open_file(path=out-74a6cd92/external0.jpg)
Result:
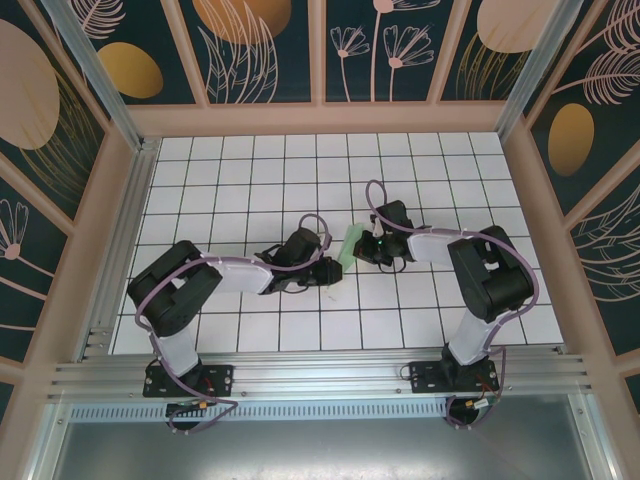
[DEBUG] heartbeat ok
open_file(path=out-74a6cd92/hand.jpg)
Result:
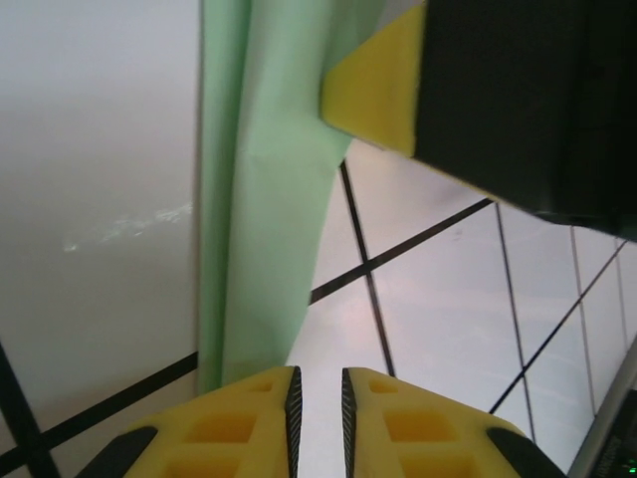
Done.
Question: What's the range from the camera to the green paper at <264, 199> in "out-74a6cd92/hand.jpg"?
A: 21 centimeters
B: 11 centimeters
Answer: B

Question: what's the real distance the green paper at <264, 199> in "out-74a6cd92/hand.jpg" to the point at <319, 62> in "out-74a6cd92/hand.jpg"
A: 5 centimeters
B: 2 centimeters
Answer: A

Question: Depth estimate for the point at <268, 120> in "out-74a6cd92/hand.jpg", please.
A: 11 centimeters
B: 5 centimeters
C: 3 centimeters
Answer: A

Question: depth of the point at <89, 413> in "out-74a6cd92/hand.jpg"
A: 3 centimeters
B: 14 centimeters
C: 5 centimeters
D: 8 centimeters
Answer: D

